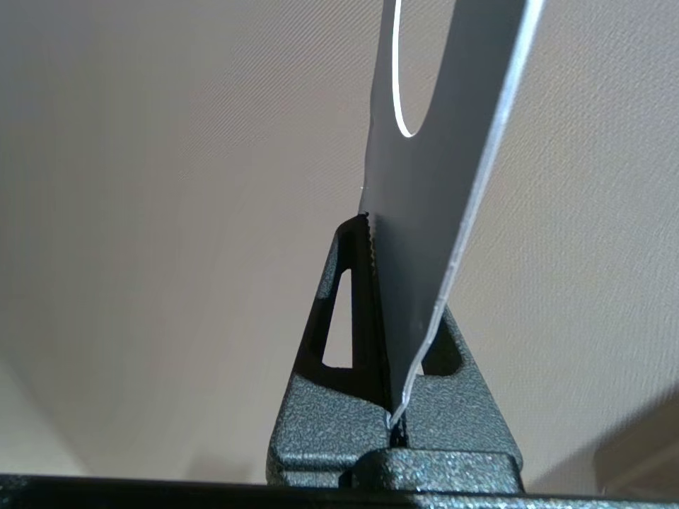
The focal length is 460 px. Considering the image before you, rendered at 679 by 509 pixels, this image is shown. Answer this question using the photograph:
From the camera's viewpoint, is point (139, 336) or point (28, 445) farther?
point (28, 445)

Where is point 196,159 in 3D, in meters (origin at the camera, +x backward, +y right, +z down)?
(-0.238, -0.076, -0.050)

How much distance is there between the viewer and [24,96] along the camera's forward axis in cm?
35.7

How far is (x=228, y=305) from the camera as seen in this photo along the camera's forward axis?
0.273m

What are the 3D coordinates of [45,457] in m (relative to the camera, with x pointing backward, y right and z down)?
(-0.853, -0.572, 0.395)

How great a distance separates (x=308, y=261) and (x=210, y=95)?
0.299ft

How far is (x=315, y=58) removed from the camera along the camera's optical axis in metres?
0.190

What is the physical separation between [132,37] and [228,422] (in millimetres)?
262

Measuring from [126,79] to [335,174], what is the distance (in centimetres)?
15.1

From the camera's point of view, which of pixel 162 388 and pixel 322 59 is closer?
pixel 322 59

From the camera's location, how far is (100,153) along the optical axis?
0.308 m

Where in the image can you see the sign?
(438,177)

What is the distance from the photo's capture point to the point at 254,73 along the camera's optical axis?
7.52 inches

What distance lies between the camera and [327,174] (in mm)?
190

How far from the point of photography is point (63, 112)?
1.056 feet

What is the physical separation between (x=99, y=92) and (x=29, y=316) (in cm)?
51.1

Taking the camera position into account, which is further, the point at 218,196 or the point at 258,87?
the point at 218,196

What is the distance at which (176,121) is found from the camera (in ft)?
0.780
